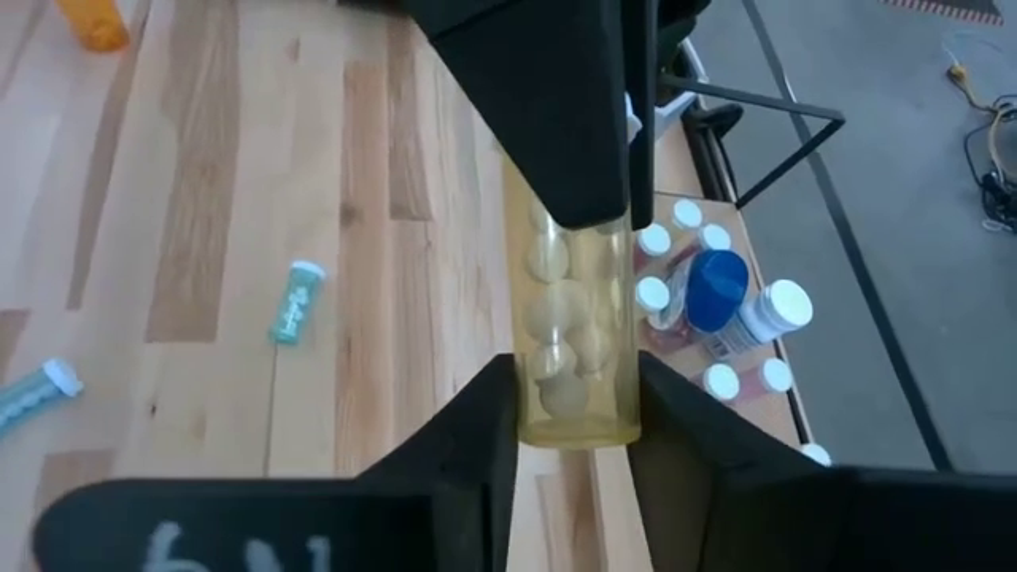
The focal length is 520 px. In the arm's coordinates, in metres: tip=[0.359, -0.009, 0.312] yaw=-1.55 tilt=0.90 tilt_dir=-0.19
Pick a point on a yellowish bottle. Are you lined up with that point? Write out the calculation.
Yellowish bottle: at (569, 264)
Spot straight below the gripper: (565, 375)
Gap right in the picture ≈ -0.007 m
Gap up in the picture ≈ 0.014 m
Picture right, in the arm's axes = (cos(yaw), sin(yaw)) = (cos(-1.55), sin(-1.55)) = (0.021, -1.000)
Picture up, in the arm's axes = (-sin(yaw), cos(yaw)) = (1.000, 0.021)
Move = gap right · picture right + gap up · picture up = -0.007 · (0.021, -1.000) + 0.014 · (1.000, 0.021) = (0.014, 0.007) m
Goal = tip + move = (0.359, -0.009) + (0.014, 0.007) = (0.373, -0.002) m
Distance to move = √(0.014² + 0.007²) = 0.016 m
Lined up (within 0.02 m)? 0.016 < 0.02, so yes
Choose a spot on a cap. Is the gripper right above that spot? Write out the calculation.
Cap: at (728, 386)
Spot straight below the gripper: (565, 375)
Gap right in the picture ≈ 0.206 m
Gap up in the picture ≈ 0.085 m (as if seen from straight overhead; perspective puts the point's pixel below the landing spot)
Picture right, in the arm's axes = (cos(yaw), sin(yaw)) = (cos(-1.55), sin(-1.55)) = (0.021, -1.000)
Picture up, in the arm's axes = (-sin(yaw), cos(yaw)) = (1.000, 0.021)
Move = gap right · picture right + gap up · picture up = 0.206 · (0.021, -1.000) + 0.085 · (1.000, 0.021) = (0.089, -0.204) m
Goal = tip + move = (0.359, -0.009) + (0.089, -0.204) = (0.448, -0.213) m
Distance to move = √(0.089² + (-0.204)²) = 0.223 m
Lined up (within 0.02 m)? 0.223 ≥ 0.02, so no
